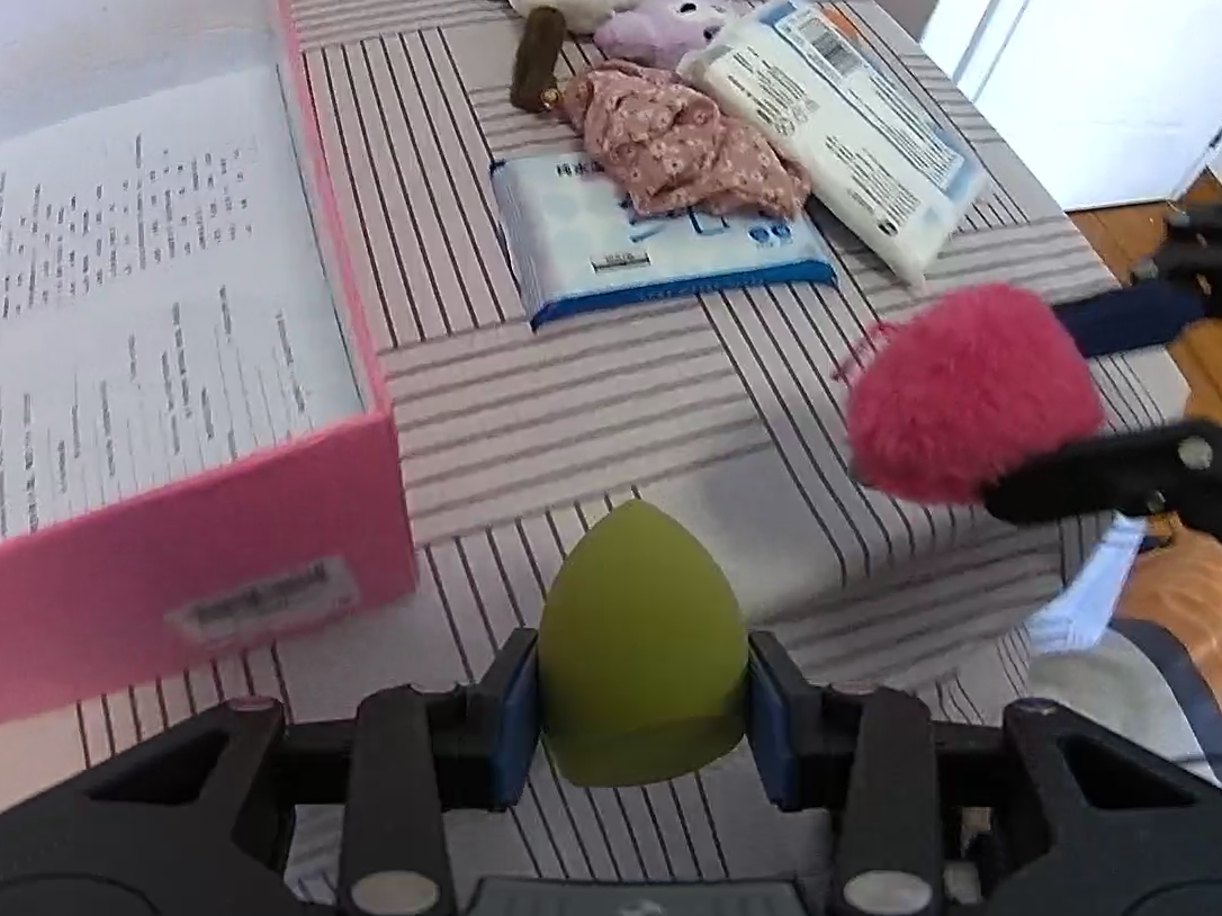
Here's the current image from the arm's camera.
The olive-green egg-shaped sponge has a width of 4 cm.
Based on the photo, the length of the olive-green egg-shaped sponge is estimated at 5 cm.
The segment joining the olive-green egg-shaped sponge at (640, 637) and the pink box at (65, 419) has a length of 24 cm.
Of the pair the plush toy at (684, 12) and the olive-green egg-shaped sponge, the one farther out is the plush toy.
